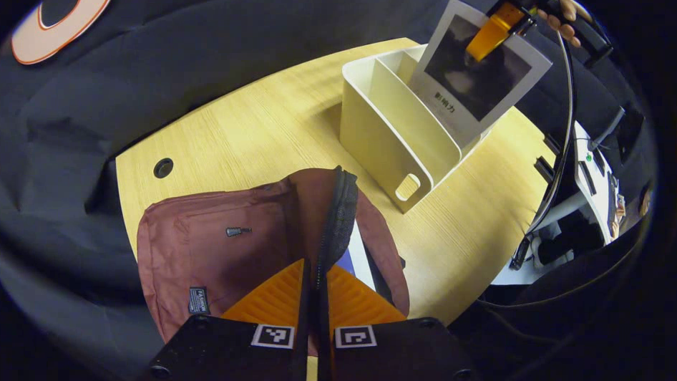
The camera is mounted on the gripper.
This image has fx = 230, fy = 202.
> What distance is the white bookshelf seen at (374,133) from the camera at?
0.349m
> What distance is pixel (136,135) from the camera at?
0.390m
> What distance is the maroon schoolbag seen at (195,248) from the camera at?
0.278m
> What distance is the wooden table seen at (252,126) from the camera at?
0.479m
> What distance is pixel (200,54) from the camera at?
0.318m
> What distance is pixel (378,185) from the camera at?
0.451m
